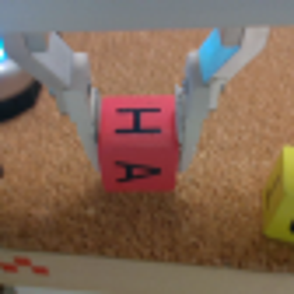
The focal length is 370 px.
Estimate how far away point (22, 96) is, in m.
0.25
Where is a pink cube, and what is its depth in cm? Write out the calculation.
Pixel: (138, 152)
Edge pixels: (99, 143), (176, 143)
Span in the image = 176 − 99 = 77 px
Real span ≈ 3.7 cm
Distance from the camera = focal length × real span / span in the image = 370 × 3.7 / 77 = 17.8 cm
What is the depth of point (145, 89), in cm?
28.6
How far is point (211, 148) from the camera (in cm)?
24.0
